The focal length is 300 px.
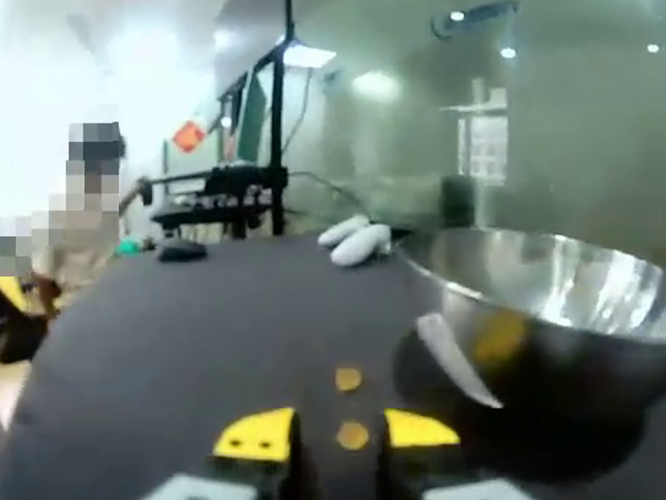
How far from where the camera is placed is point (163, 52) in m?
2.610

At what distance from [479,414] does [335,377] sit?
3.74 inches

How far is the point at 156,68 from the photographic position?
8.721 ft

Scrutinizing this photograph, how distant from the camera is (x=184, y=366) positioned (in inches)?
7.50

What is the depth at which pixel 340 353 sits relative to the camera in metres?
0.215

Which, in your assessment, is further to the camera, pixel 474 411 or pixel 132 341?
pixel 132 341

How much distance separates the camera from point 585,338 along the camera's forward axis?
60mm

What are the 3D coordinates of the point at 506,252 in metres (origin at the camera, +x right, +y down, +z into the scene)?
(0.134, 0.000, 0.206)

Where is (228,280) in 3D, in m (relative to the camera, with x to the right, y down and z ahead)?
(-0.137, 0.038, 0.377)

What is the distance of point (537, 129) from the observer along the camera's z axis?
16.36 inches

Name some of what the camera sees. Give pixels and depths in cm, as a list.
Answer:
- bowl (527,321): 7.3 cm

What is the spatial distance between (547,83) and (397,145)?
43.5 cm

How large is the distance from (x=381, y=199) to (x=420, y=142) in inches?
8.50

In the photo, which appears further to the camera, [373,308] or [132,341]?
[373,308]

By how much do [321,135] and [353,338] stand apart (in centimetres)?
97.4

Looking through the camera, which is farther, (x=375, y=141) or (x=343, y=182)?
(x=343, y=182)

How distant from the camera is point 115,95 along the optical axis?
8.293ft

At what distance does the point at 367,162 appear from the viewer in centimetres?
87.6
